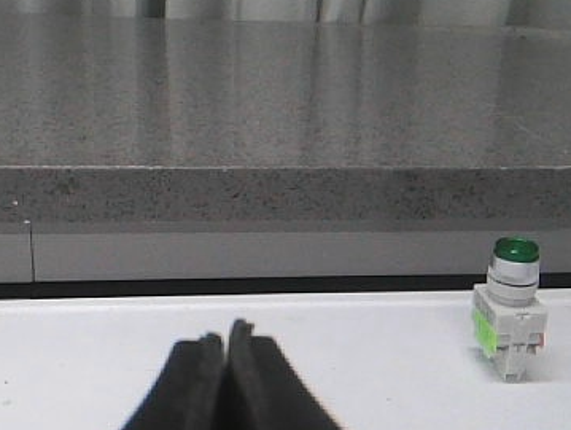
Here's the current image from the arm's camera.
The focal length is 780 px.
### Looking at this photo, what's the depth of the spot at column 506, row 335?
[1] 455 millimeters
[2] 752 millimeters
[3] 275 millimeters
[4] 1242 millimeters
[1]

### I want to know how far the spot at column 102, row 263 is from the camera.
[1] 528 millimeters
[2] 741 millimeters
[1]

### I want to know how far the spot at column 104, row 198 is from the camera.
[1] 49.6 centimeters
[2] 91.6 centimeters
[1]

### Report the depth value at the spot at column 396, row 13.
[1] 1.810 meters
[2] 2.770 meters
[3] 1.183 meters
[3]

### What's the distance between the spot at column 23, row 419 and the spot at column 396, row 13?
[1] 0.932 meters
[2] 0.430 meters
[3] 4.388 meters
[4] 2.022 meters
[1]

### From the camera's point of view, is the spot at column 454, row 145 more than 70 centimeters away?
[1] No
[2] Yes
[1]

